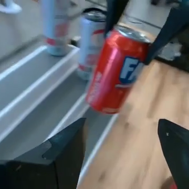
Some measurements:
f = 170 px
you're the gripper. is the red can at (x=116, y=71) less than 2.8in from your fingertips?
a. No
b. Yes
a
